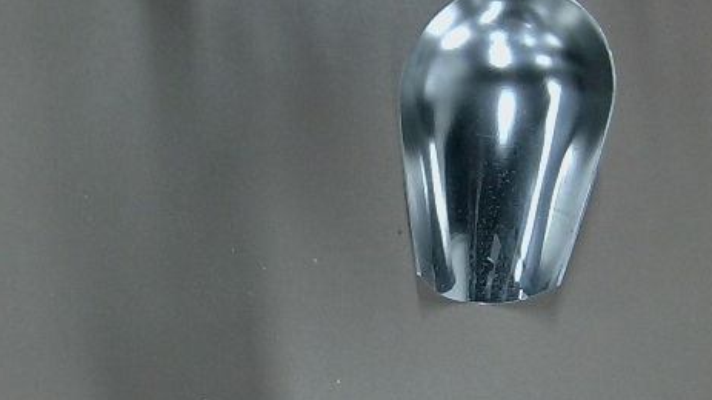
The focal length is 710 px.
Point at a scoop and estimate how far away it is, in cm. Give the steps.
Location: (506, 156)
Endpoints: (400, 114), (611, 114)
Span in pixels = 611 - 400 = 211 px
Physical span ≈ 9.4 cm
Depth = focal length × physical span / span in pixels = 710 × 9.4 / 211 = 31.6 cm
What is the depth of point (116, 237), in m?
0.371
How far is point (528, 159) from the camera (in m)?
0.327
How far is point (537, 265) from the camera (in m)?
0.335
